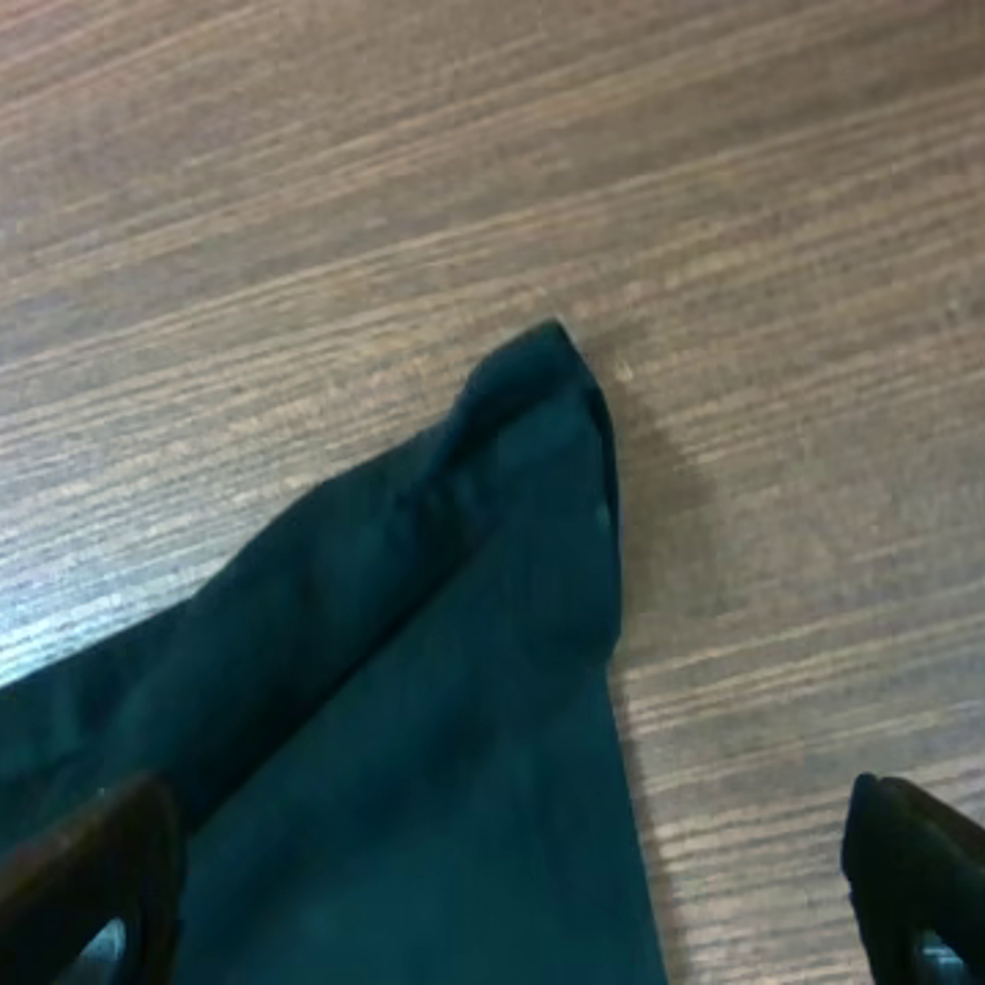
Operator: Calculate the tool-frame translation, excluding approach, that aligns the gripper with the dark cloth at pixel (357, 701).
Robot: 3.3 cm to the left, then 3.5 cm down
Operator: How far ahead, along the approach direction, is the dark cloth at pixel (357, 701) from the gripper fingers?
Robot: 6.4 cm
